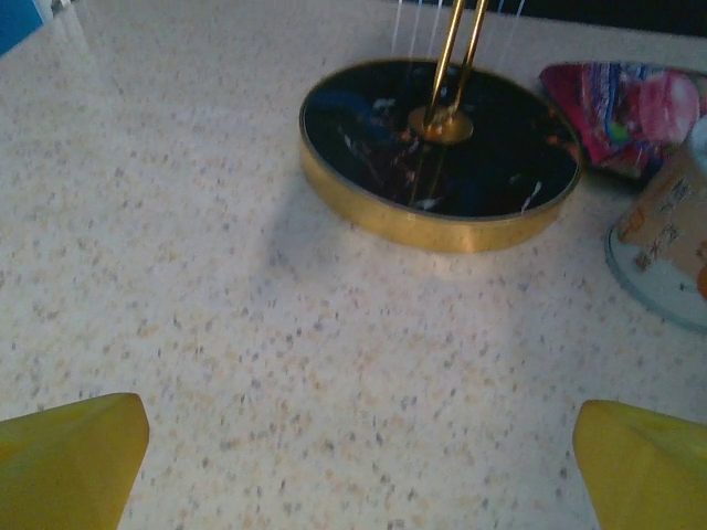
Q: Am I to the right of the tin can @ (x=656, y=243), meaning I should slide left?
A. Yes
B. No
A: B. No
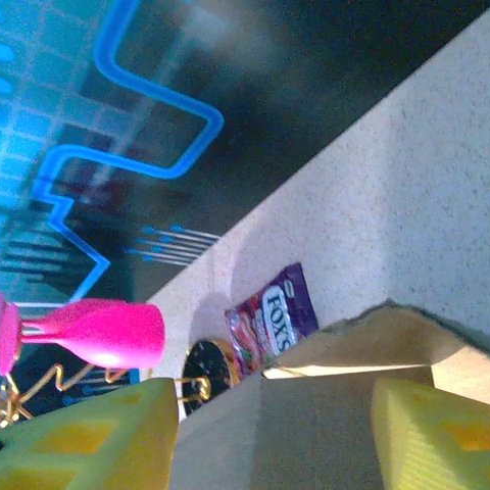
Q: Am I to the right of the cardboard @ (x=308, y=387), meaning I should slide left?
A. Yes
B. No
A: B. No
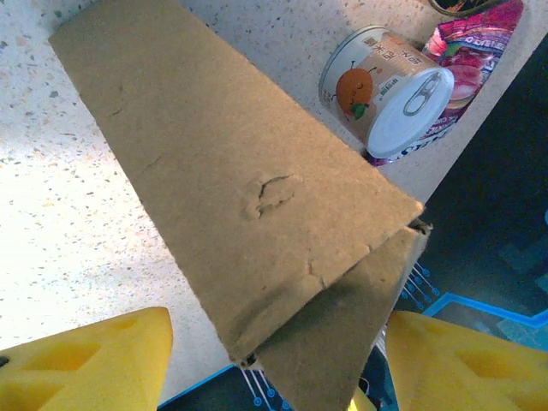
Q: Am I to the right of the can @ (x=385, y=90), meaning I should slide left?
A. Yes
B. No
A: B. No
